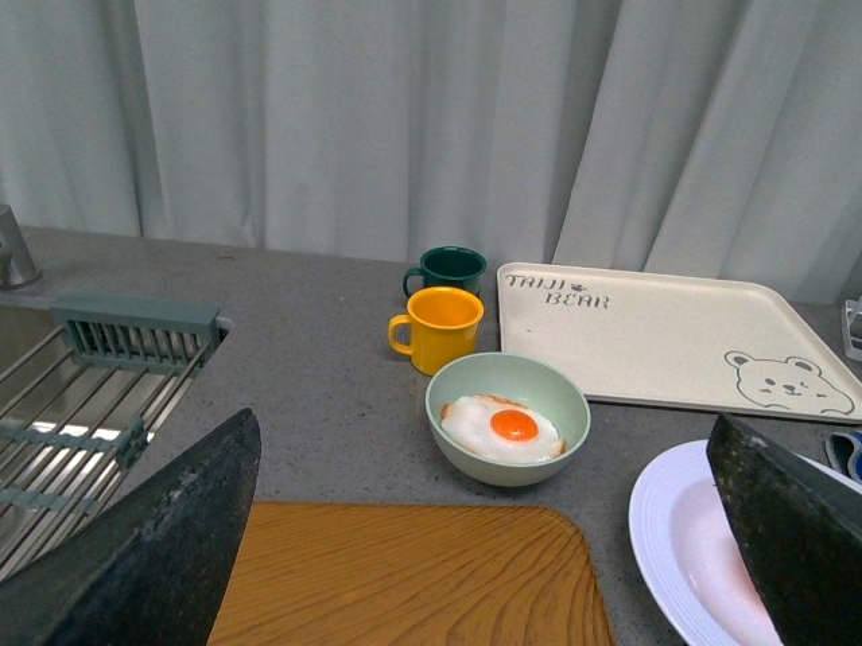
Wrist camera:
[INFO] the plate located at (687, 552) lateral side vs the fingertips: right
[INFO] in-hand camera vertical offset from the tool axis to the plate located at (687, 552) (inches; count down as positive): +10.4
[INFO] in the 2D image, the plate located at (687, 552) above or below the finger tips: below
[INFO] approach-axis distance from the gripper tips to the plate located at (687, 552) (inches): 6.8
